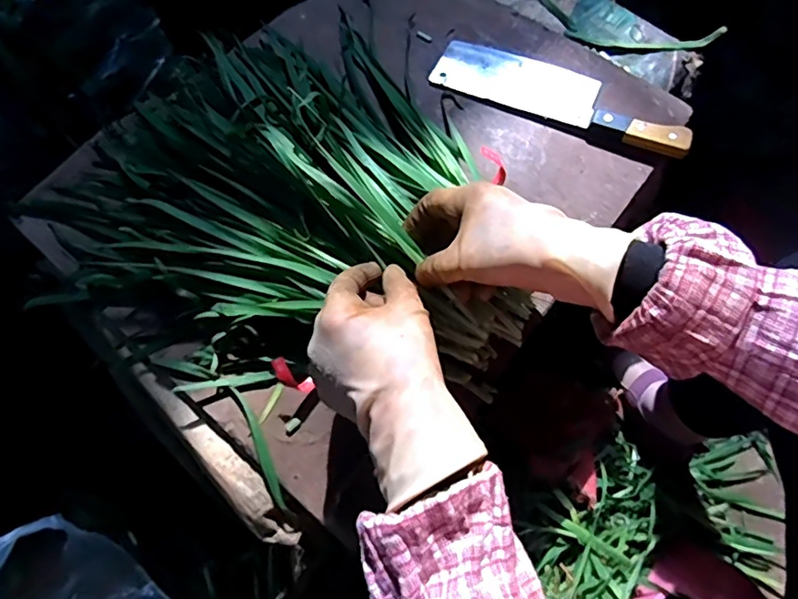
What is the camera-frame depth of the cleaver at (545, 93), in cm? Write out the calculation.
Opposite edges: (438, 59), (693, 136)
Actual size across the view ≈ 27.9 cm
Apparent size = √((693 - 438)² + (136 - 59)²) = 266 px
Focal length ≈ 540 px
Distance = focal length · actual size / apparent size = 540 · 27.9 / 266 = 56.6 cm
